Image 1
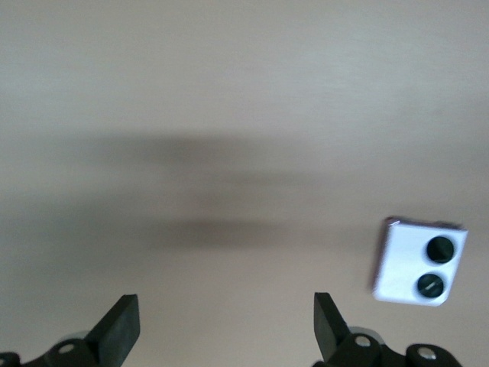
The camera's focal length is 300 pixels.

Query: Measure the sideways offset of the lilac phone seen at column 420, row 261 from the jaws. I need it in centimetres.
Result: Should be 18.7 cm to the right.
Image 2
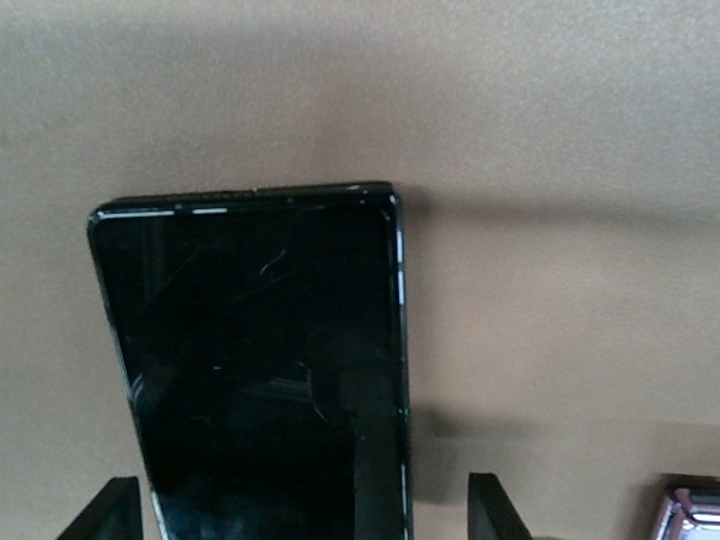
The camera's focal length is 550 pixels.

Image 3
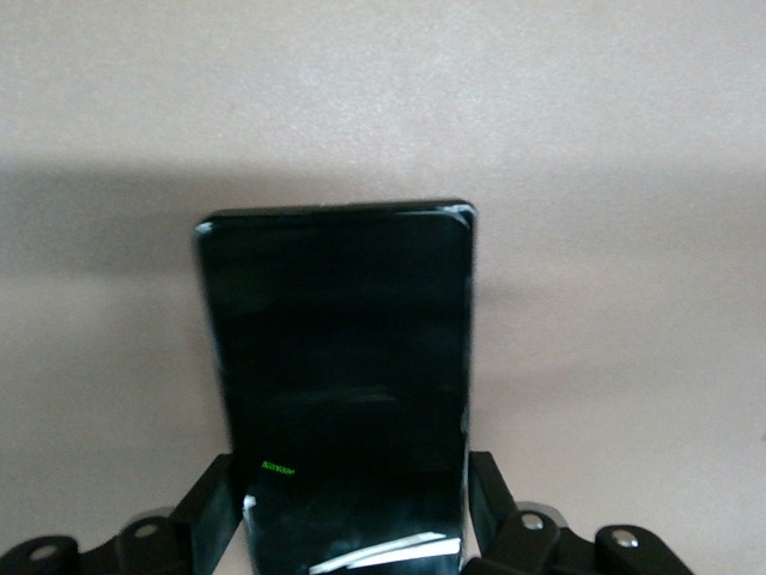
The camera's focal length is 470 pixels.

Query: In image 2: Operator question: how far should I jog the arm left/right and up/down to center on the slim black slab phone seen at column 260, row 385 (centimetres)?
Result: Slide 1.0 cm to the left and 3.8 cm up.
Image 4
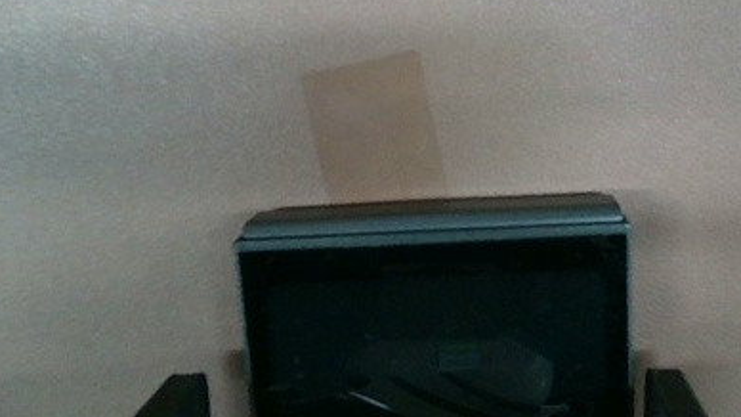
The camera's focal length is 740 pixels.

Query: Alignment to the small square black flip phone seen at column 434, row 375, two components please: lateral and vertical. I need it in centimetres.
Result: 0.3 cm to the right and 1.6 cm up, then it's aligned.
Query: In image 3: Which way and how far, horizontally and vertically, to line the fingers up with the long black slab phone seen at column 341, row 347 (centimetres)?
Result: 0.1 cm to the left and 5.1 cm up, roughly.
